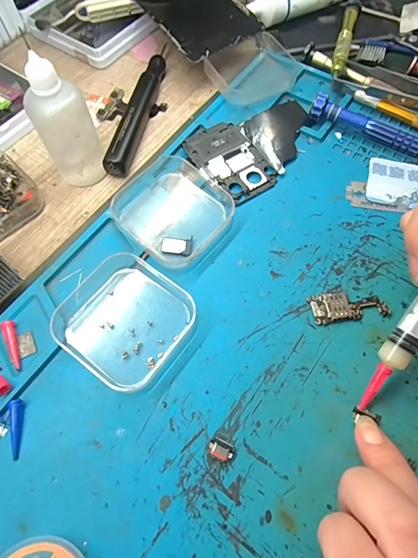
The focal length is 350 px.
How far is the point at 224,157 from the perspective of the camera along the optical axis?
0.829ft

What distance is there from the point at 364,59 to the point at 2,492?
0.39 meters

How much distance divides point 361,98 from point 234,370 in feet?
0.76

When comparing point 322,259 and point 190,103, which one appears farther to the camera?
point 190,103

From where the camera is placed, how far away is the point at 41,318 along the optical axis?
20.3cm

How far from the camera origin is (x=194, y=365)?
0.19 metres

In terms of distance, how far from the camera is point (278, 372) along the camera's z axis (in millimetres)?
191

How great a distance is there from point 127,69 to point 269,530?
350 millimetres

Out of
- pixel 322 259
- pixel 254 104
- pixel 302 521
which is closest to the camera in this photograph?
pixel 302 521

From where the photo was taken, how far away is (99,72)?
0.31 meters

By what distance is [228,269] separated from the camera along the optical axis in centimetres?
21.9

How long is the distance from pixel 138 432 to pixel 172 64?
29.9cm

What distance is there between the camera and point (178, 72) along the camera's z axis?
1.013 feet

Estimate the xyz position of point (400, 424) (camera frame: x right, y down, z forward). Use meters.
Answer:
(0.096, 0.073, 0.178)

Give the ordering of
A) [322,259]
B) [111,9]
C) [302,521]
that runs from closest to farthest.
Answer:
[302,521] < [322,259] < [111,9]

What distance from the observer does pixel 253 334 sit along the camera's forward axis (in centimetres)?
20.0

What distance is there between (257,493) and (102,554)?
7.4 centimetres

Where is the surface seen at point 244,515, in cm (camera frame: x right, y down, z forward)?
(1.6, 10.9, 16.2)

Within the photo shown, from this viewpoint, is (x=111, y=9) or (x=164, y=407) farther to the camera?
(x=111, y=9)

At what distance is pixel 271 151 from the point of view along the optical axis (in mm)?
254

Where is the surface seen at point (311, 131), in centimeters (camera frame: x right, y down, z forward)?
(7.6, -10.9, 26.2)

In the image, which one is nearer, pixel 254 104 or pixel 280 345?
pixel 280 345

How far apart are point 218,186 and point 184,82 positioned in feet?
0.41
